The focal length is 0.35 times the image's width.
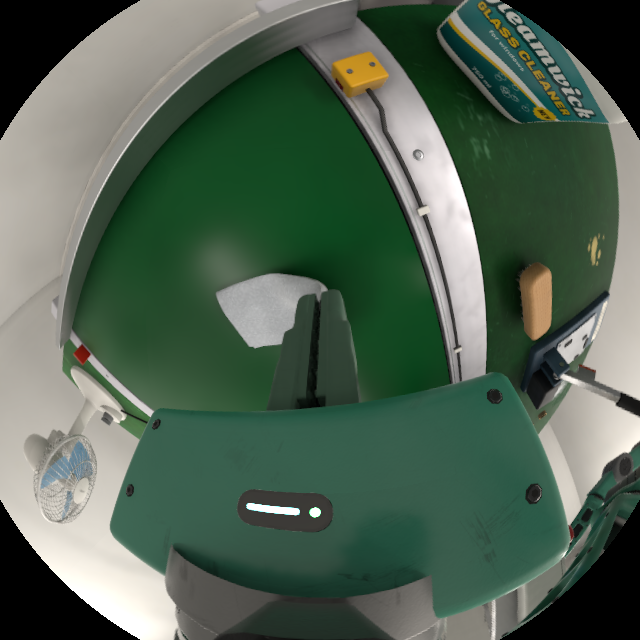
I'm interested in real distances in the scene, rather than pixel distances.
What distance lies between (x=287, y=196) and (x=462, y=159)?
139 millimetres

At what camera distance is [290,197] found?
0.466 feet

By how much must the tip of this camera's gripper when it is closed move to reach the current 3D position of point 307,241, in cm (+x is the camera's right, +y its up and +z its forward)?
(-1.2, 4.2, 1.6)

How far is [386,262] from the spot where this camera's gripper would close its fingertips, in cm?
6.4

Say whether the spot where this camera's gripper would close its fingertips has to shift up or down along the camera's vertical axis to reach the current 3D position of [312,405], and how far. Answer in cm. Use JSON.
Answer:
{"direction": "down", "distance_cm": 4.7}

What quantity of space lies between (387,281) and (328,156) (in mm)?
110

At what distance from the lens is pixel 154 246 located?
0.524ft

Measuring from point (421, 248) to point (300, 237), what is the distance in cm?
9.7

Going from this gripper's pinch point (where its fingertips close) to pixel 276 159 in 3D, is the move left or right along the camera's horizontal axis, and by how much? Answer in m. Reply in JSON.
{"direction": "left", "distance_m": 0.033}

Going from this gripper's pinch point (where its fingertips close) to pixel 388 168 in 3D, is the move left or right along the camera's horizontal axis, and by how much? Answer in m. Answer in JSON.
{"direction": "right", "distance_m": 0.046}

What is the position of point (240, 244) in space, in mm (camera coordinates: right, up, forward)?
(-64, 61, 163)

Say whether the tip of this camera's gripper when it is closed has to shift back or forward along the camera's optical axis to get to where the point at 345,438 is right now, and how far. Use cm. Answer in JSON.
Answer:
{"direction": "back", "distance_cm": 10.5}

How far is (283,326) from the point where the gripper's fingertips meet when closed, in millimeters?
75

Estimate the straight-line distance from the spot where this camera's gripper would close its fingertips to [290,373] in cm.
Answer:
7.9

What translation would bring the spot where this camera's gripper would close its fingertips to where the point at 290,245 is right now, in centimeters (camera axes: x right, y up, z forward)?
(-2.5, 4.0, 1.8)

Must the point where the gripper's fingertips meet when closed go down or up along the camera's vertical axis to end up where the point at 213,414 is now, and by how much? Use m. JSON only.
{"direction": "down", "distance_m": 0.044}

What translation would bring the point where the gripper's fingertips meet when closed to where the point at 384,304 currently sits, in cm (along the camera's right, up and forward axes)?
(5.5, -0.4, 4.7)

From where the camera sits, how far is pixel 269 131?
11.2 cm

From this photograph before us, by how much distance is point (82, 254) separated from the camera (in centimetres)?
12.8

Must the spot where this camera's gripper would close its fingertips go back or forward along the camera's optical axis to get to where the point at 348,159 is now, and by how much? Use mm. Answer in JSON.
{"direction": "back", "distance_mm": 21}
